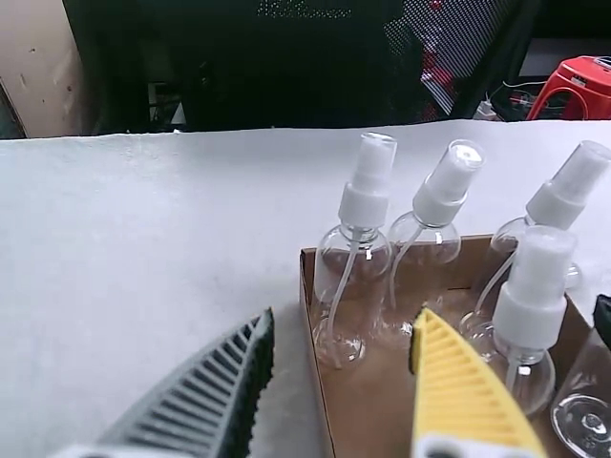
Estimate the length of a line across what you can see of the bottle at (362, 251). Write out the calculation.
True size ≈ 3.9 cm
Endpoints: (320, 243), (391, 258)
Size in pixels = √((391 − 320)² + (258 − 243)²) = 73 px
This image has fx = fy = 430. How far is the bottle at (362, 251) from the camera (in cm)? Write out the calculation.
Depth = focal length × true size ÷ size in pixels = 430 × 3.9 ÷ 73 = 23.0 cm
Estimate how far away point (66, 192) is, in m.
0.42
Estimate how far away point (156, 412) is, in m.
0.08
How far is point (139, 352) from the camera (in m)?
0.29
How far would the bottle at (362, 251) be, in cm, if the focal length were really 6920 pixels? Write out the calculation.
Depth = focal length × true size ÷ size in pixels = 6920 × 3.9 ÷ 73 = 369.7 cm
